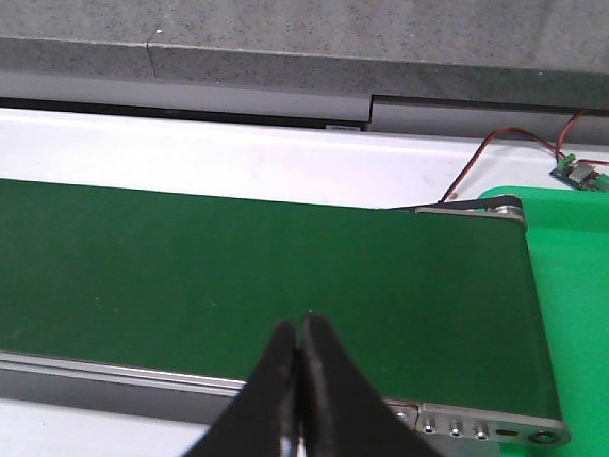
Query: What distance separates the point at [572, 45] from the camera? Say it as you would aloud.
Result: fifty-one centimetres
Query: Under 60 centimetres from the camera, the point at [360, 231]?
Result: yes
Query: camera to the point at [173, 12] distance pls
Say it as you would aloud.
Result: fifty-six centimetres
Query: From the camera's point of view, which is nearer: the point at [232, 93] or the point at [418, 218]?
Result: the point at [418, 218]
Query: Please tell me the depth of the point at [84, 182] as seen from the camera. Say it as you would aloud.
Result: fifty-two centimetres
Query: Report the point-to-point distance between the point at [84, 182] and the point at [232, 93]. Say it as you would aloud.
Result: eighteen centimetres
